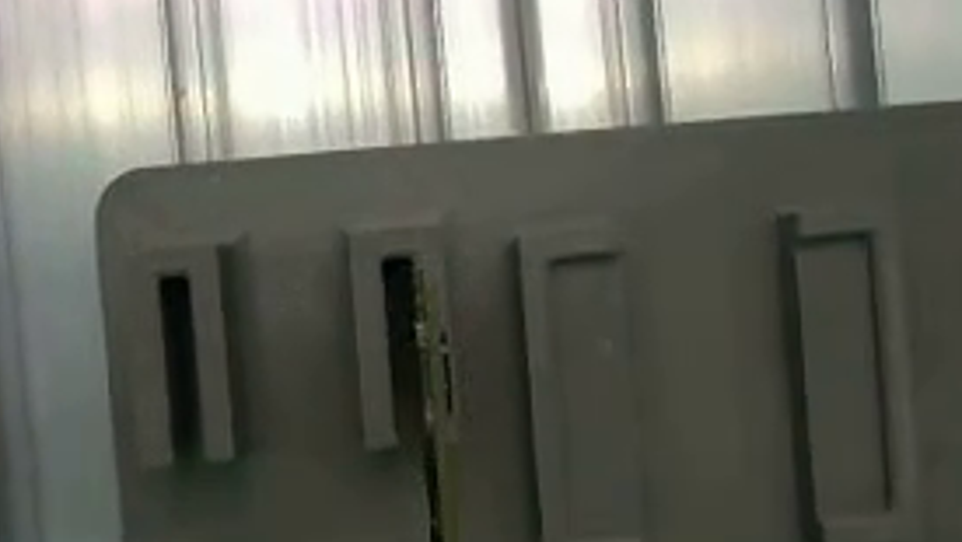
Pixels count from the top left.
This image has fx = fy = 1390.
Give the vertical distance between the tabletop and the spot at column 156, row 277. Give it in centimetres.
3.0 centimeters
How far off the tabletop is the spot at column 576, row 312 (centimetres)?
1.7 centimeters
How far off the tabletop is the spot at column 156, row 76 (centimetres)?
0.0 centimeters
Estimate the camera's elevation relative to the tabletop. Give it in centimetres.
25.2 centimeters
